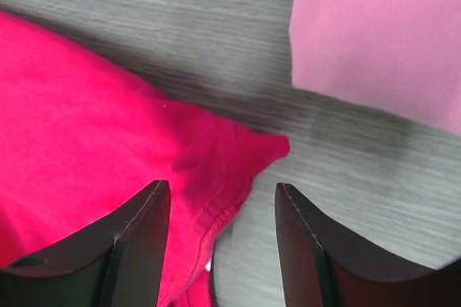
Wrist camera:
Input: Relative to the red cloth at (27,136), tell me if the light pink cloth t-shirt at (425,18) is right or left in the image.
Output: right
Input: Does moving the red cloth at (27,136) to where the light pink cloth t-shirt at (425,18) is mean moving it farther from the camera or closer to the camera?
Output: closer
Input: To get the light pink cloth t-shirt at (425,18) onto the red cloth at (27,136), is the required image direction down or up?
Output: down
